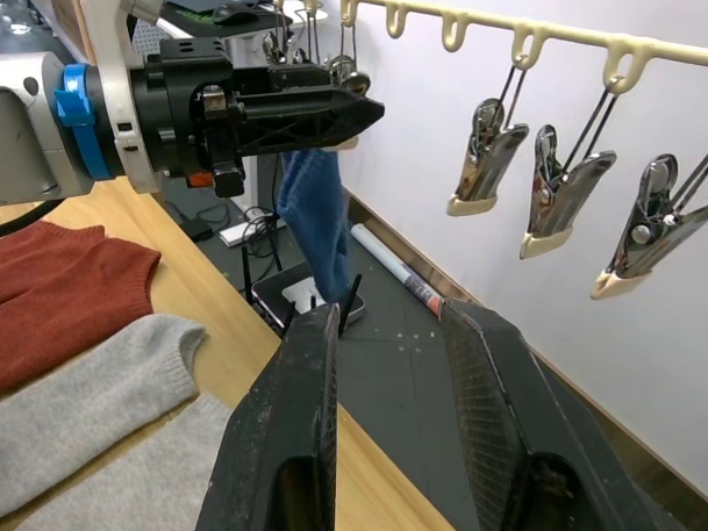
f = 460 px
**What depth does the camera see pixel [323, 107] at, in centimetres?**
21.5 cm

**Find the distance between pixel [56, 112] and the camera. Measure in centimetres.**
19.1 cm

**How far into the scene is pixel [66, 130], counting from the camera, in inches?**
7.7 in

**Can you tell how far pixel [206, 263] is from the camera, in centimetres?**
45.7 cm

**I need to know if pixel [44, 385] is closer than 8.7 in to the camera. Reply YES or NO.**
NO

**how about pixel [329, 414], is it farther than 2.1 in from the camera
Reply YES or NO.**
YES

